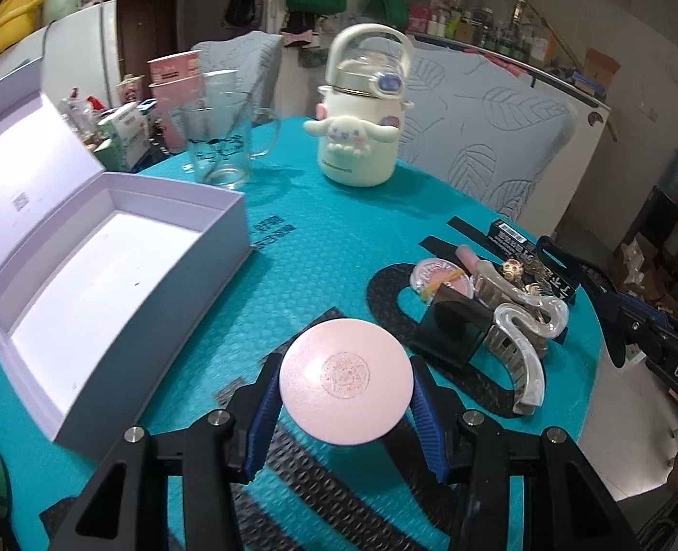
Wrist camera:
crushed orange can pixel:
Not visible
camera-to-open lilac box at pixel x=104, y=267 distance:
9.0 in
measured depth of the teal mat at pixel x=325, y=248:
10.6 in
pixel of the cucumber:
No cucumber visible
